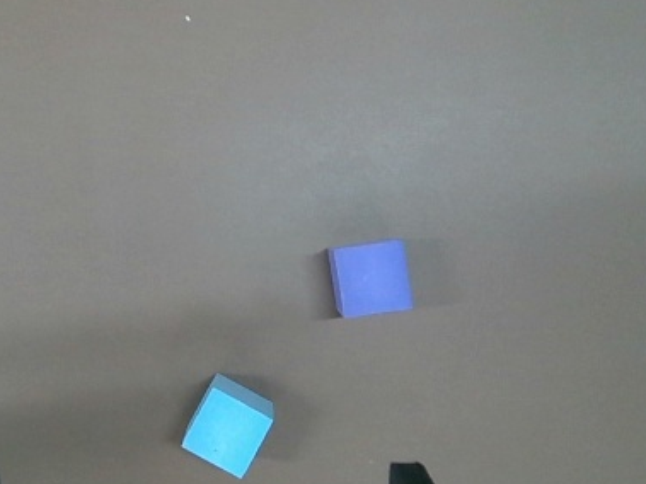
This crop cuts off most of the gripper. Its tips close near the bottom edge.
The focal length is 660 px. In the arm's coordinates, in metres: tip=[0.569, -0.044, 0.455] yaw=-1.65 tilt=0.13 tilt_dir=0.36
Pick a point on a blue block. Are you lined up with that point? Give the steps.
Blue block: at (232, 420)
Going straight down, the gripper lands at: (250, 298)
Gap right in the image ≈ -0.015 m
Gap up in the image ≈ -0.099 m
Image right, in the arm's axes = (cos(yaw), sin(yaw)) = (cos(-1.65), sin(-1.65)) = (-0.079, -0.997)
Image up, in the arm's axes = (-sin(yaw), cos(yaw)) = (0.997, -0.079)
Move = gap right * image right + gap up * image up = -0.015 * (-0.079, -0.997) + (-0.099) * (0.997, -0.079) = (-0.098, 0.023) m
Goal = tip + move = (0.569, -0.044) + (-0.098, 0.023) = (0.471, -0.021) m
Length of the move = sqrt((-0.098)^2 + 0.023^2) = 0.101 m
Lined up (within 0.02 m)? 0.101 >= 0.02, so no
